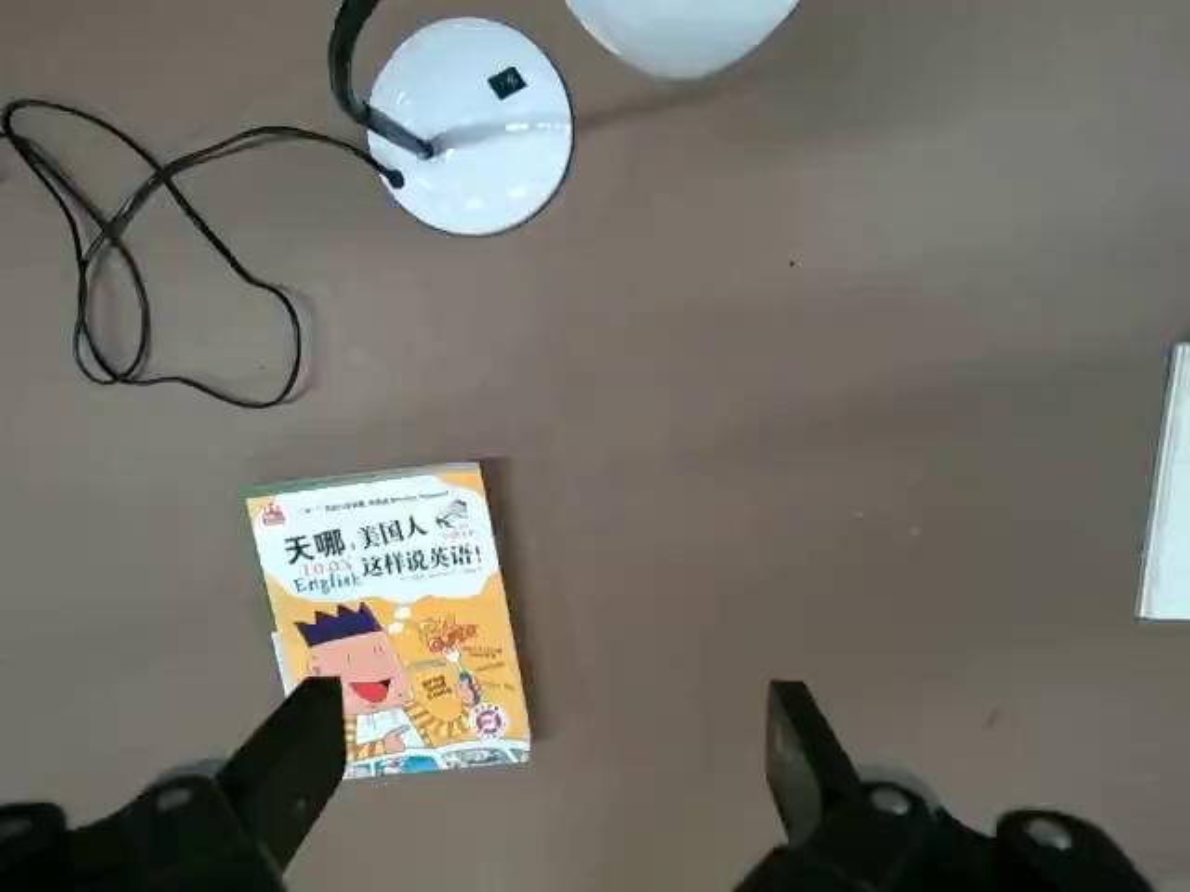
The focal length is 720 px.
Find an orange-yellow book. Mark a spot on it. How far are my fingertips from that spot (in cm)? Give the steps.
Where the fingertips would meet: at (560, 690), depth ~ 15.6 cm
Orange-yellow book: at (391, 623), depth ~ 54.2 cm
Ahead = object depth - fingertip depth = 54.2 - 15.6 = 38.6 cm
Right of the fingertips ~ -14.7 cm
Down from the fingertips ~ 7.5 cm
Distance = sqrt(ahead**2 + right**2 + down**2) = sqrt(38.6**2 + (-14.7)**2 + 7.5**2) = 42.0 cm
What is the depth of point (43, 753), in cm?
59.6
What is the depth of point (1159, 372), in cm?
52.8
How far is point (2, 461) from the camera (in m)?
0.55
